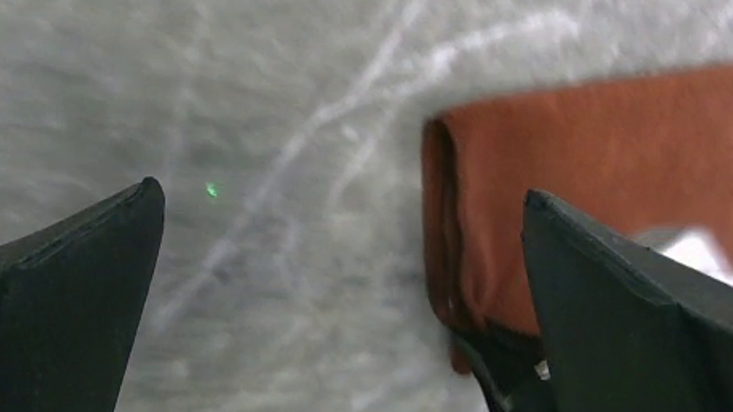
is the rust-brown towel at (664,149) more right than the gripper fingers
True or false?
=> True.
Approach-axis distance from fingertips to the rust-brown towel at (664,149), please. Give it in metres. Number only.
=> 0.151
